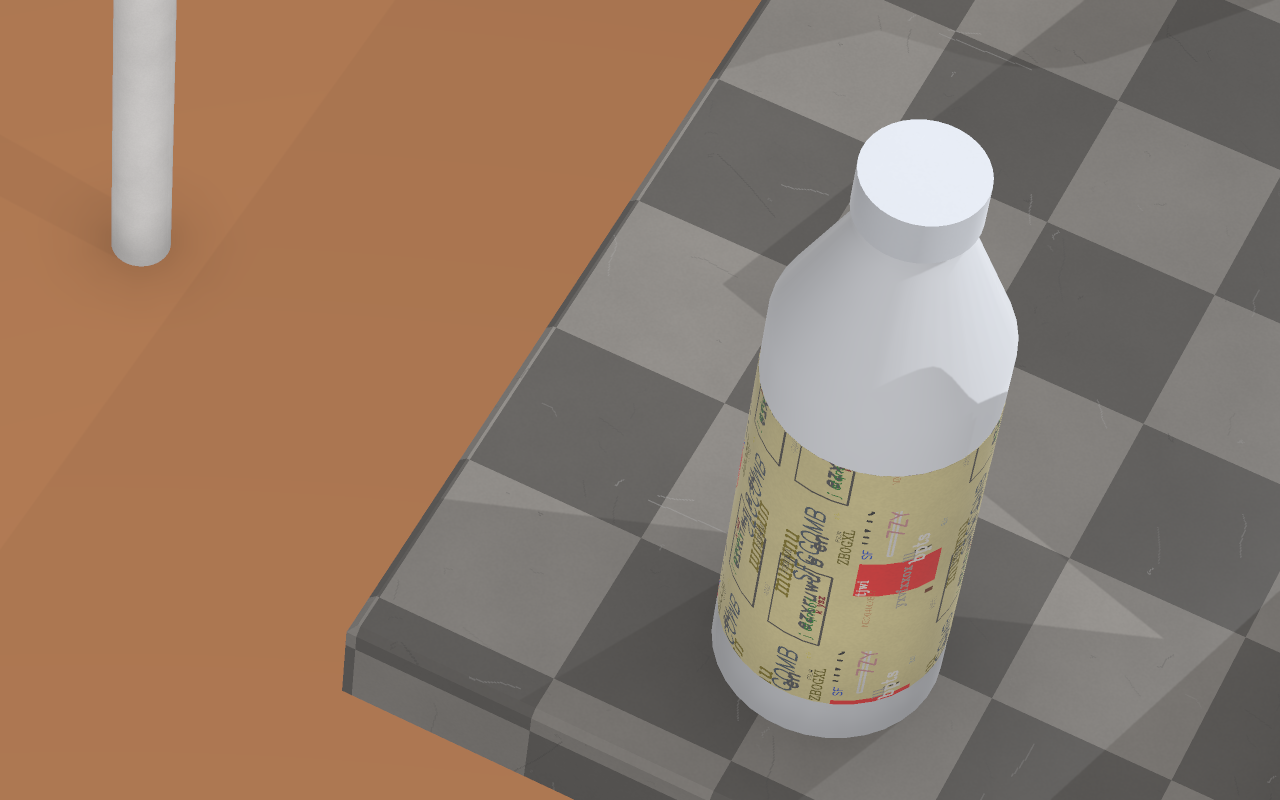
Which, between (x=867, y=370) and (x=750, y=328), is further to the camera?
(x=750, y=328)

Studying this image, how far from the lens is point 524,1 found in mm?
2529

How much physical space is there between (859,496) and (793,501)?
0.063 ft

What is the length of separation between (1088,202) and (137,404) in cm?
107.0

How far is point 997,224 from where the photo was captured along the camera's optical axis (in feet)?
4.41

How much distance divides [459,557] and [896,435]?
0.16 m

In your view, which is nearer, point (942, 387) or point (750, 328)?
point (942, 387)

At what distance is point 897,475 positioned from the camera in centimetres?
115.8

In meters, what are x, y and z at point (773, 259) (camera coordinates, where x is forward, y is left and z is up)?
(1.332, -0.035, 0.036)

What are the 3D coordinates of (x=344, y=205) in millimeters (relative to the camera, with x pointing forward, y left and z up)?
(2443, 141, 93)

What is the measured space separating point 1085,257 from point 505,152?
3.763 feet

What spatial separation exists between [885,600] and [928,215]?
0.409 feet

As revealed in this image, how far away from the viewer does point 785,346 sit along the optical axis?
115.0cm

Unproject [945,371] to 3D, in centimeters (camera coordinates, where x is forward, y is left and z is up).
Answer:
(113.9, -6.8, 0.6)

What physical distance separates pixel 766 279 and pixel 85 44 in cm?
120.7

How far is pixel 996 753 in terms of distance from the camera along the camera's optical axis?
4.089ft

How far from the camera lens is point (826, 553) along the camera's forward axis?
1185mm

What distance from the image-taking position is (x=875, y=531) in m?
1.18

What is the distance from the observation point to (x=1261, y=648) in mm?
1272

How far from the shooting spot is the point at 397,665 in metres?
1.25

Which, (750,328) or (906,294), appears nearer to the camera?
(906,294)
